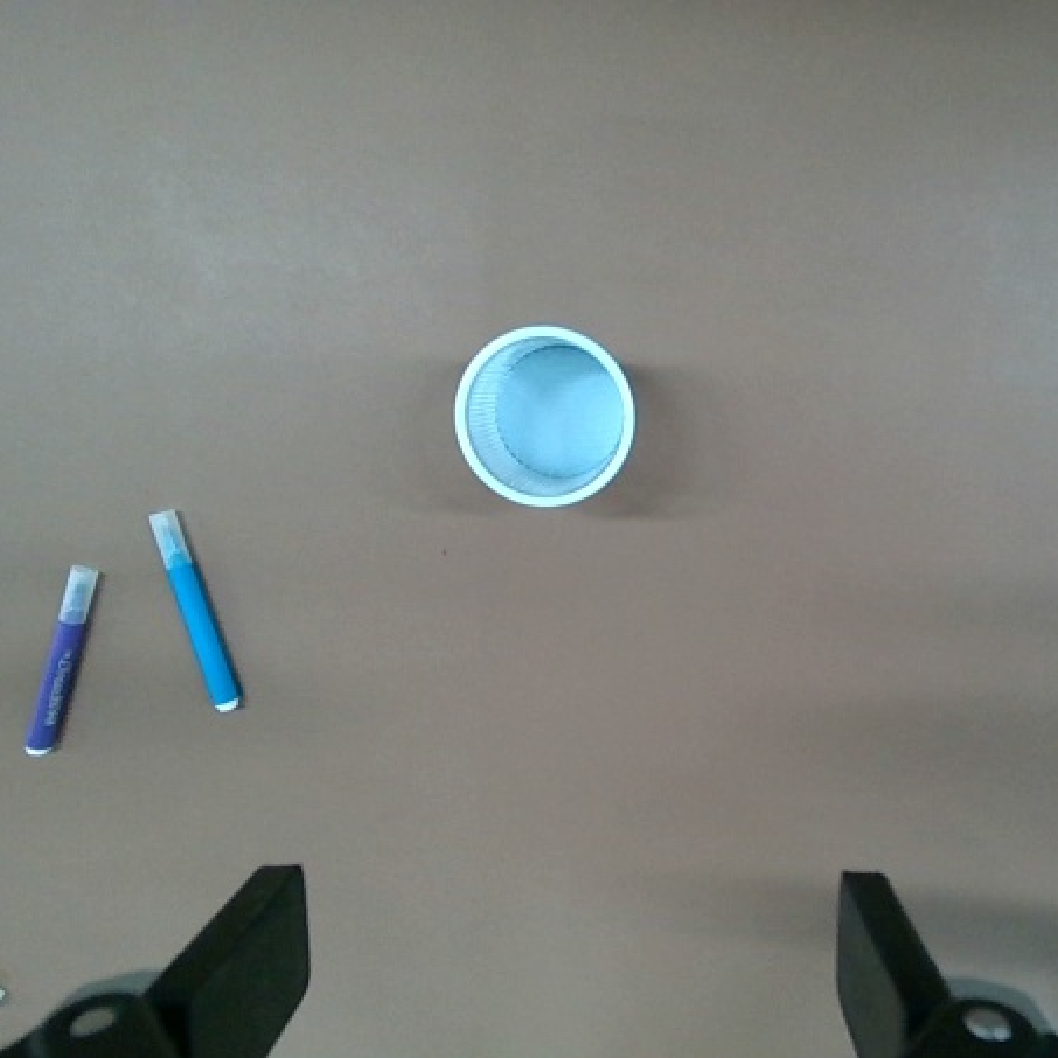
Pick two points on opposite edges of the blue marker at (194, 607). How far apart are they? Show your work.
True size ≈ 13.3 cm
Endpoints: (160, 511), (231, 712)
Apparent size = √((231 - 160)² + (712 - 511)²) = 213 px
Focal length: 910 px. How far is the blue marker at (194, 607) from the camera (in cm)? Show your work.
Distance = focal length × true size / apparent size = 910 × 13.3 / 213 = 56.8 cm
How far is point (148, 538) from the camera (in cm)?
56.5
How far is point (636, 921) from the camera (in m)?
0.609
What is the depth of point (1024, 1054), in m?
0.099
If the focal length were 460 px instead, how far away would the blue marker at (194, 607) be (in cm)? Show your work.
Distance = focal length × true size / apparent size = 460 × 13.3 / 213 = 28.7 cm
